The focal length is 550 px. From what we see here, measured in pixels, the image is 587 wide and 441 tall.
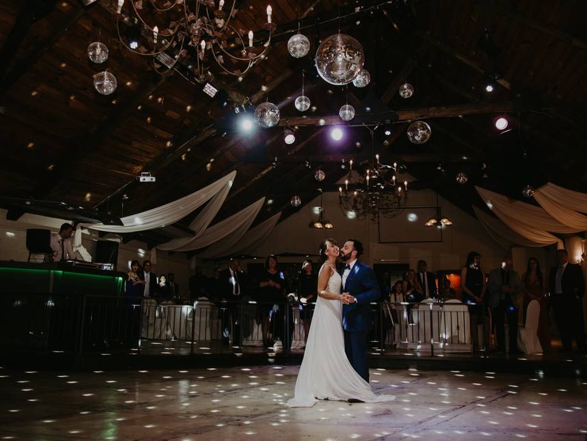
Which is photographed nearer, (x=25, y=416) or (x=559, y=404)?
(x=25, y=416)

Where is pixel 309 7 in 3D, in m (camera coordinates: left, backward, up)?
(-0.28, -9.99, 3.84)

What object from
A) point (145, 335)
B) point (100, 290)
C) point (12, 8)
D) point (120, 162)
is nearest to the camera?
point (12, 8)

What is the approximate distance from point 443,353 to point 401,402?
418cm

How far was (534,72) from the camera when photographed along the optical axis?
30.1 ft

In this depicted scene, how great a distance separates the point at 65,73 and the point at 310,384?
18.5 ft

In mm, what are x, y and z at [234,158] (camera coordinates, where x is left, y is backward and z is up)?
(1392, -13003, 1448)

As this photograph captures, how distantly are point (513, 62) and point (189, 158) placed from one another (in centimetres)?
650

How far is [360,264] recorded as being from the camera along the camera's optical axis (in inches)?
207

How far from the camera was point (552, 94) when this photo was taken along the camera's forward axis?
9.33 meters

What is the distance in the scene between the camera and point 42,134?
8635mm

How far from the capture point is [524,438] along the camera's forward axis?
356cm

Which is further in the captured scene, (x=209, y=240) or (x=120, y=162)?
(x=209, y=240)

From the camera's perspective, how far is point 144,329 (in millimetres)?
12605

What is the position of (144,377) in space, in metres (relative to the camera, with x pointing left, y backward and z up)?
(1.76, -6.53, -1.85)

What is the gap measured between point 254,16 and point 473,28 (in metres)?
3.68

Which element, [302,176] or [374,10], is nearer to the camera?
[374,10]

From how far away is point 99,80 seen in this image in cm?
557

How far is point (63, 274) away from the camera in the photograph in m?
7.63

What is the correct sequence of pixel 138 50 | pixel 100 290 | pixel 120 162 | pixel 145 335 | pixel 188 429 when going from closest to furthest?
pixel 188 429 → pixel 138 50 → pixel 100 290 → pixel 120 162 → pixel 145 335

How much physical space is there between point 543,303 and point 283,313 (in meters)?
4.40

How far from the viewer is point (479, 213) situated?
15292 mm

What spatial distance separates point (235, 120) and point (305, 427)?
24.6 ft
